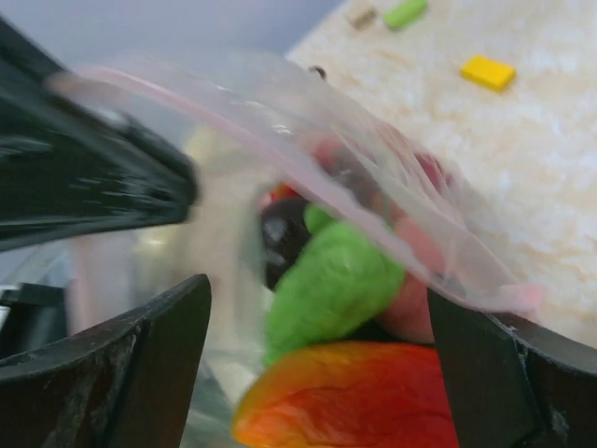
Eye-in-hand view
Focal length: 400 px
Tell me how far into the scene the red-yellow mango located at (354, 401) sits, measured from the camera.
Roughly 0.165 meters.

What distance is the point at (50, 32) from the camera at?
Roughly 0.477 meters.

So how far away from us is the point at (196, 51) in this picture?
Roughly 0.568 meters.

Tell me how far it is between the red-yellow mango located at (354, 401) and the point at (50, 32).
Roughly 0.523 meters.

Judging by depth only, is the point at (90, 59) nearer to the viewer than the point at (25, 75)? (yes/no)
No.

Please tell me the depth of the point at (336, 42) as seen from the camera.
Roughly 0.537 meters.

